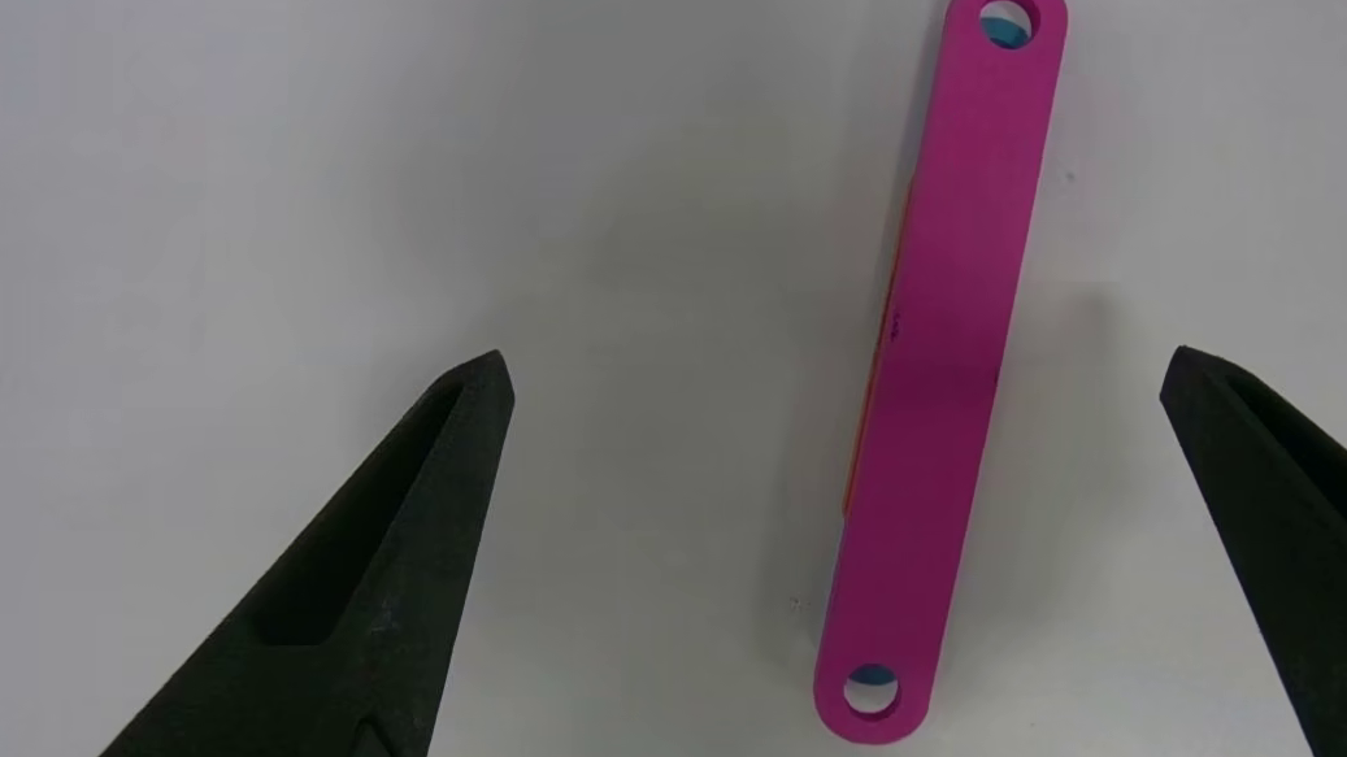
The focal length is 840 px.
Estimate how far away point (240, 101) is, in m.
0.149
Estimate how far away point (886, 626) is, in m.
0.140
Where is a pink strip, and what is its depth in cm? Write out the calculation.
Location: (991, 87)
Edges: (879, 341), (999, 366)
Size in pixels = √((999 - 879)² + (366 - 341)²) = 123 px
True size ≈ 2.0 cm
Distance = focal length × true size / size in pixels = 840 × 2.0 / 123 = 13.7 cm
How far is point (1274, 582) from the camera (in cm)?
9.5
